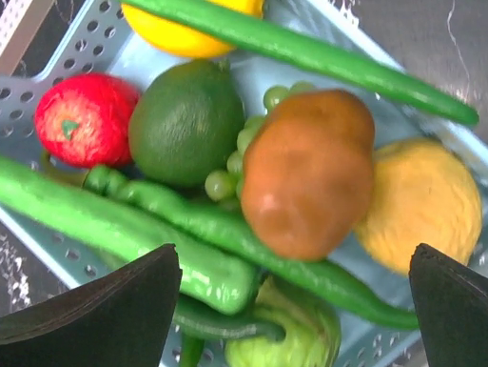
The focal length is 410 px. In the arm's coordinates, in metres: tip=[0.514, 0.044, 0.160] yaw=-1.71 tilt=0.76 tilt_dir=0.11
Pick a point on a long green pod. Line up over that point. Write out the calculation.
Long green pod: pixel (100, 222)
Where the gripper would land: (312, 228)
Gap right in the picture ≈ -0.120 m
Gap up in the picture ≈ -0.005 m
Picture right, in the arm's axes = (cos(yaw), sin(yaw)) = (cos(-1.71), sin(-1.71)) = (-0.139, -0.990)
Picture up, in the arm's axes = (-sin(yaw), cos(yaw)) = (0.990, -0.139)
Move = gap right × picture right + gap up × picture up = -0.120 × (-0.139, -0.990) + (-0.005) × (0.990, -0.139) = (0.012, 0.119) m
Target = tip + move = (0.514, 0.044) + (0.012, 0.119) = (0.526, 0.163) m
Length of the move = √(0.012² + 0.119²) = 0.120 m
Lined up before the move (within 0.02 m)? 0.120 ≥ 0.02, so no
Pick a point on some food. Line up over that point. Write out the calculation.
Food: pixel (86, 106)
Where the gripper would land: (312, 228)
Gap right in the picture ≈ -0.146 m
Gap up in the picture ≈ 0.059 m
Picture right, in the arm's axes = (cos(yaw), sin(yaw)) = (cos(-1.71), sin(-1.71)) = (-0.139, -0.990)
Picture up, in the arm's axes = (-sin(yaw), cos(yaw)) = (0.990, -0.139)
Move = gap right × picture right + gap up × picture up = -0.146 × (-0.139, -0.990) + 0.059 × (0.990, -0.139) = (0.079, 0.136) m
Target = tip + move = (0.514, 0.044) + (0.079, 0.136) = (0.593, 0.180) m
Length of the move = √(0.079² + 0.136²) = 0.157 m
Lined up before the move (within 0.02 m)? 0.157 ≥ 0.02, so no
